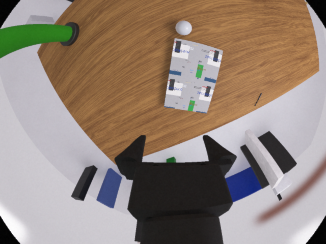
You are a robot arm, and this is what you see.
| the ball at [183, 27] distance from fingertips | 267 mm |
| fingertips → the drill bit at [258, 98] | 426 mm |
